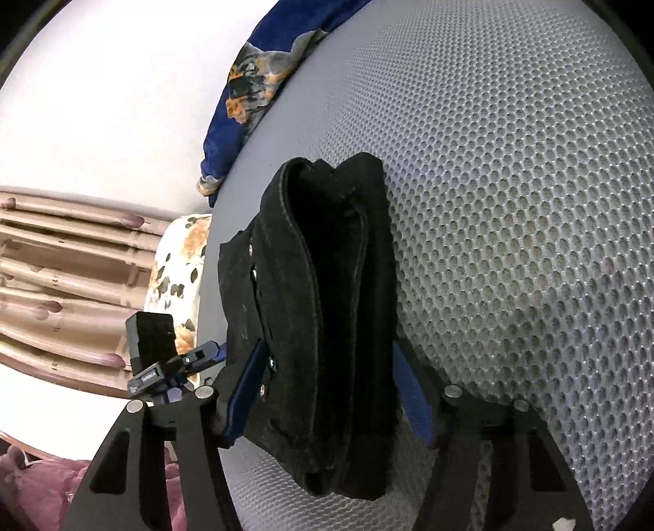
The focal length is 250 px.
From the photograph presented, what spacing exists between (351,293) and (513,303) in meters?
0.070

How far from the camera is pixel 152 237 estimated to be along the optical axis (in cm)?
98.1

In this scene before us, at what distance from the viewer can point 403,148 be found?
0.131m

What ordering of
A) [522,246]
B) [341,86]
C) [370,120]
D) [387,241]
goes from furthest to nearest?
[341,86] > [370,120] > [387,241] > [522,246]

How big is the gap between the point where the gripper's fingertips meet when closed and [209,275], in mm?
581

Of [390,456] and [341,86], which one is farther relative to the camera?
[341,86]

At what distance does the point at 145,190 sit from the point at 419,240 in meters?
1.177

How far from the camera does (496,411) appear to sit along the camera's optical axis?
6.2 cm

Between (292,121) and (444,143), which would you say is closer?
(444,143)

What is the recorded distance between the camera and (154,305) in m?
0.792

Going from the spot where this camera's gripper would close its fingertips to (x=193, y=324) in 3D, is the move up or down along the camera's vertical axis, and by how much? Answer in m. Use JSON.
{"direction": "down", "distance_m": 0.109}

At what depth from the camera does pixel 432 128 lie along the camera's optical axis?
4.41 inches

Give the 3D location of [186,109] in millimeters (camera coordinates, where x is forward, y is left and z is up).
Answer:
(501, 390, 467)

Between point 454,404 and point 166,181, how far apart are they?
1.112 meters

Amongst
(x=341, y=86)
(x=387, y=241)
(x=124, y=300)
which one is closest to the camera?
(x=387, y=241)

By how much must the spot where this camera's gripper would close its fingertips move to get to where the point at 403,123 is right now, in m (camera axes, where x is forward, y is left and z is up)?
(0.001, -0.047, 0.132)

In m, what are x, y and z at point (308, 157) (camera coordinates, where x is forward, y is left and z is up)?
(0.232, 0.018, 0.120)

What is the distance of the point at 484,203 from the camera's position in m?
0.088

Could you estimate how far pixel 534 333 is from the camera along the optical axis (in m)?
0.065

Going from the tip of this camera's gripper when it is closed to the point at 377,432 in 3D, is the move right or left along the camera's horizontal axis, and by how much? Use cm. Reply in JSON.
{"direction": "right", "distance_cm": 2.3}

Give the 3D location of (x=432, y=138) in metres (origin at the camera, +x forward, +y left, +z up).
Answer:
(0.112, -0.057, 0.075)

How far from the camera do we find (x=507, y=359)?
2.83 inches

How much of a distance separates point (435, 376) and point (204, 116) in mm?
766

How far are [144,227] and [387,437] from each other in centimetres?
128.4

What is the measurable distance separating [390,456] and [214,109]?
29.85 inches

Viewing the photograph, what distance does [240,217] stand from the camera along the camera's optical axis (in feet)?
1.410

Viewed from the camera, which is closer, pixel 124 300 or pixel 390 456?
pixel 390 456
